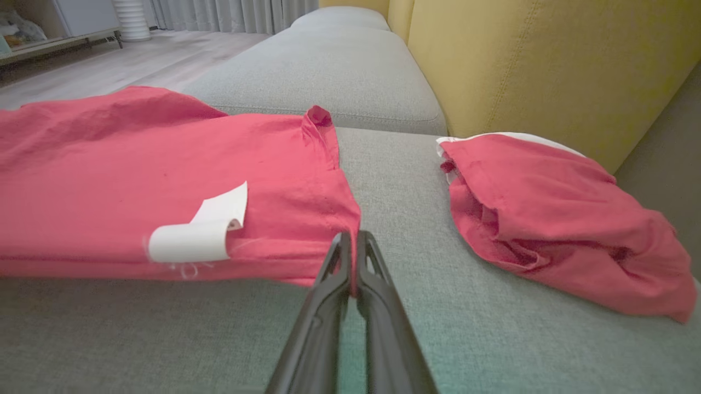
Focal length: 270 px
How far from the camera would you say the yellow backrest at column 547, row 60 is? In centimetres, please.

37.3 cm

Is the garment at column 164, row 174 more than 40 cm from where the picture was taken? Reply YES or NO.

NO

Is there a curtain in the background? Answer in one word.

Yes

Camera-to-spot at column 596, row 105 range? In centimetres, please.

39.8 cm

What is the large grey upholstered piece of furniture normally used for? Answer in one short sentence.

It is used for sitting or lounging on.

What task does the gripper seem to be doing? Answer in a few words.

Handling or folding red fabric

